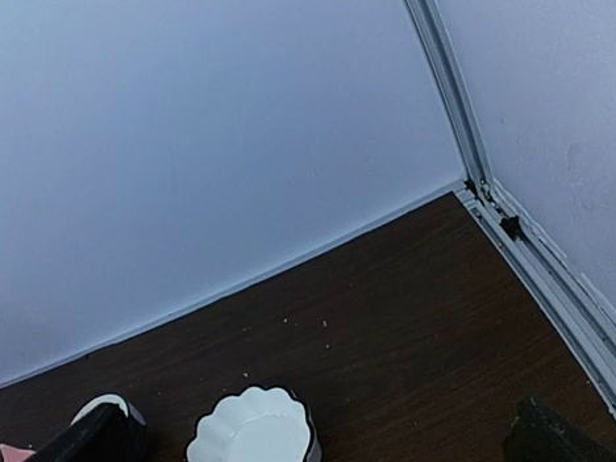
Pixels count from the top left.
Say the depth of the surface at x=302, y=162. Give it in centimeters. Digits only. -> 58.2
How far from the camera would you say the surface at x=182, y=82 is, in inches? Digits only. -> 20.2
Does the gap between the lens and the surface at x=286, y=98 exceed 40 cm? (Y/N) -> Y
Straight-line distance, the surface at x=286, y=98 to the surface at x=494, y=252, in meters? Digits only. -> 0.310
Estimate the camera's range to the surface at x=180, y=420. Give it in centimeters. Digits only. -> 49.5
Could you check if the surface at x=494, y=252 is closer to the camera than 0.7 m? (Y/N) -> Y
